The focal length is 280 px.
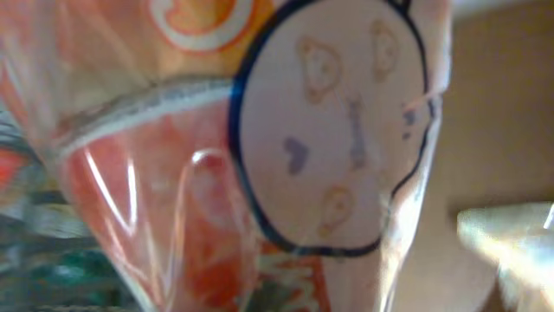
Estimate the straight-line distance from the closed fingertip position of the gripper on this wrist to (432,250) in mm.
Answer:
310

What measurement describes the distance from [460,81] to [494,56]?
4.9cm

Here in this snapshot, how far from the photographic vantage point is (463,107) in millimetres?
349

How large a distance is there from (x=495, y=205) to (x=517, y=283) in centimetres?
8.1

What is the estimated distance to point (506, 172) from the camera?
32.0cm

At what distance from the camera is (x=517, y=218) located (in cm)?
29.7

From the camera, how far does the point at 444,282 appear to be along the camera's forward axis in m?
0.319

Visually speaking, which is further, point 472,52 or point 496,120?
point 472,52

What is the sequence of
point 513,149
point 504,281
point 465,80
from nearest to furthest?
1. point 504,281
2. point 513,149
3. point 465,80

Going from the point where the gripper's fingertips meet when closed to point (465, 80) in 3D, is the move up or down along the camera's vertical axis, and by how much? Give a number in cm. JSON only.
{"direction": "up", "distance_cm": 13.0}

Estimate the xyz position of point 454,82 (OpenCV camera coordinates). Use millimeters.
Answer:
(231, -93, 358)

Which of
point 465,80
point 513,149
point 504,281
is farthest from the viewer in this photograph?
point 465,80

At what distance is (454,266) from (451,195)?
0.081 metres

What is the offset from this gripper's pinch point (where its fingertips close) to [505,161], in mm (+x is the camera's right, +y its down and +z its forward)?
(269, -27, 228)

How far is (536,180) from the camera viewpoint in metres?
0.310

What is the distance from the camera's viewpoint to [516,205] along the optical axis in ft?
1.018

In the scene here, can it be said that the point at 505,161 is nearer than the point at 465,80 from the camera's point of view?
Yes

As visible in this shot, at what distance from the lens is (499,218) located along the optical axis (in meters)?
0.304

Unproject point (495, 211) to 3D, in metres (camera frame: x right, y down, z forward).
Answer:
(0.249, 0.064, 0.313)

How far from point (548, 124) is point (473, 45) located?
12.7 cm

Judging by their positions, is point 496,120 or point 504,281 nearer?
point 504,281

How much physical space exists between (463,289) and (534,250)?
0.271 feet

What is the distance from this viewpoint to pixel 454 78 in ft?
1.179

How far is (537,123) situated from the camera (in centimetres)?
32.0

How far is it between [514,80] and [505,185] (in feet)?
0.423

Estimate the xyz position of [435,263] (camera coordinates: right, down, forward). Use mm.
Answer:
(189, 126, 326)
